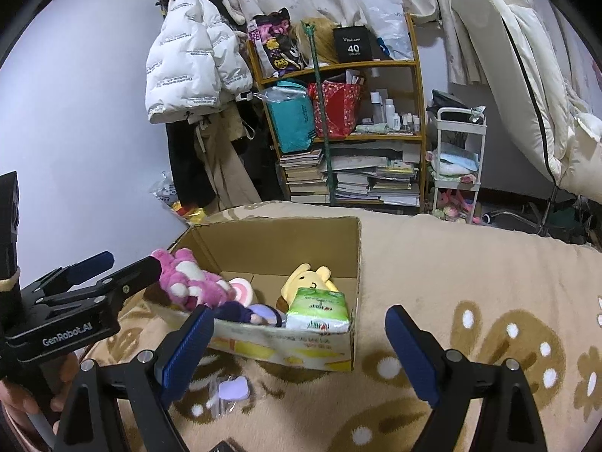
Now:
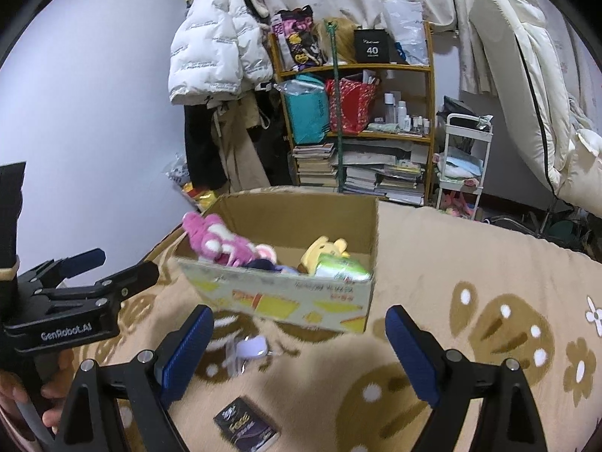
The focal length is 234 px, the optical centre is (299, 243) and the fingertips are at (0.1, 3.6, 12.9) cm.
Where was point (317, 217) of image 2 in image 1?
[297, 243]
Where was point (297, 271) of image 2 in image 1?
[274, 310]
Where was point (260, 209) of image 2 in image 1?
[234, 238]
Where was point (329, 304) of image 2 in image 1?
[307, 350]
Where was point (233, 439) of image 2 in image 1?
out of view
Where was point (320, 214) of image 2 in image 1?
[299, 239]
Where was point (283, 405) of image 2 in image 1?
[268, 449]
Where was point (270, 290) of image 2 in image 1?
[241, 338]
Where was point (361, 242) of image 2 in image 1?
[347, 266]
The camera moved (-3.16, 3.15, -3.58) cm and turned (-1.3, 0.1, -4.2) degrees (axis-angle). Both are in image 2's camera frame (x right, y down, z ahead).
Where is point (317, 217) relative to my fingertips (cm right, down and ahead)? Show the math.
In image 1: (297, 243)
Lens distortion: small
With the camera's turn undone = (297, 243) rotated by (1.3, -0.1, 4.2) degrees = (297, 238)
Shift in y = 238 − 217 = 21 px
Pixels from centre = 238 − 243 = -5 px
Depth = (focal length × move down − pixels from centre × move ahead) / shift = (234 × 3.15 − (-5) × (-3.58)) / 21 = (737.1 − 17.9) / 21 = 719.2 / 21 = 34.2 cm
Right of the camera = (x − centre x) × depth / focal length = (317 − 299) × 34.2 / 234 = 2.6 cm
Down from the camera = (y − centre y) × depth / focal length = (217 − 243) × 34.2 / 234 = -3.8 cm
Offset = (right, down, depth) − fingertips = (2.6, -3.8, 34.2) − (0.1, 3.6, 12.9) = (2.5, -7.4, 21.3) cm
If I closed now, would that point be between the fingertips? no
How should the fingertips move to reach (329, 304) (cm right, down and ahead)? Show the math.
In image 1: (307, 350)
Lens distortion: too large to triangulate
Estimated depth ≈ 23.9 cm
Right of the camera ≈ 3.2 cm
Down from the camera ≈ 6.3 cm
Offset = (right, down, depth) − fingertips = (3.2, 6.3, 23.9) − (0.1, 3.6, 12.9) = (3.1, 2.7, 11.0) cm
If I closed now, would that point be between the fingertips? no
